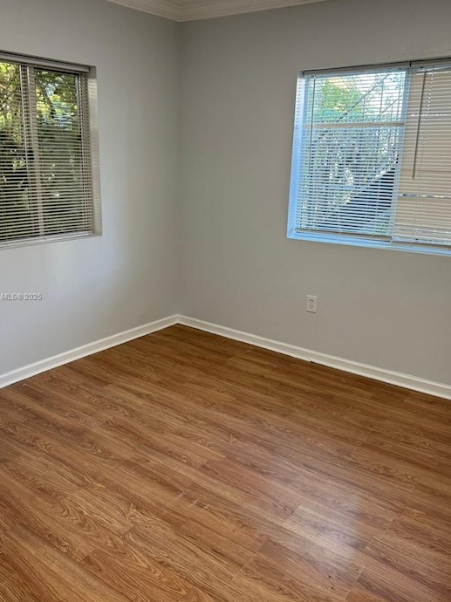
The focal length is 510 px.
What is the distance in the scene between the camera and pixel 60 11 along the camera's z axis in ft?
9.92

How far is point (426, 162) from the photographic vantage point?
3.06m

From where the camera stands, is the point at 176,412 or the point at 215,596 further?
the point at 176,412

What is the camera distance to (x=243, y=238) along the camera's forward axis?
3856 millimetres

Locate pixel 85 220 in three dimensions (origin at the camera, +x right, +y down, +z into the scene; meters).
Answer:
(-0.99, -0.57, 3.57)

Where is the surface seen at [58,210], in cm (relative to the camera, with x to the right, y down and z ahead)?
(-112, -60, 338)

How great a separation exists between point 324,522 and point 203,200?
261 cm

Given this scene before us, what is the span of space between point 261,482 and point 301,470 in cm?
23

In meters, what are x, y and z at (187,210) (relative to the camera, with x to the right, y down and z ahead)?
(-0.31, -0.73, 4.14)

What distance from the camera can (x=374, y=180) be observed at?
3262 mm

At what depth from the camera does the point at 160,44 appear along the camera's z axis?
146 inches

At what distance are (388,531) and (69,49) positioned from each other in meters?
3.14

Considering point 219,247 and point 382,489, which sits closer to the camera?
point 382,489

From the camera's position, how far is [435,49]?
2874 mm

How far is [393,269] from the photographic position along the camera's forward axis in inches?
128

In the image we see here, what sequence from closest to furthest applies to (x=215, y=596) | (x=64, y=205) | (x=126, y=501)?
(x=215, y=596)
(x=126, y=501)
(x=64, y=205)

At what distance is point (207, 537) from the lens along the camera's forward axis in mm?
1989

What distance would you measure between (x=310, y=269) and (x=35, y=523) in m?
2.35

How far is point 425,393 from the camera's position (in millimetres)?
3270

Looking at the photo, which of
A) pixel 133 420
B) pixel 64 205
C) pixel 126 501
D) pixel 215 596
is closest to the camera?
pixel 215 596

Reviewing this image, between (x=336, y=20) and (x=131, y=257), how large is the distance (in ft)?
6.90

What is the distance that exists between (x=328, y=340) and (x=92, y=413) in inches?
66.7

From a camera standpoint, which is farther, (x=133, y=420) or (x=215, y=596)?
(x=133, y=420)
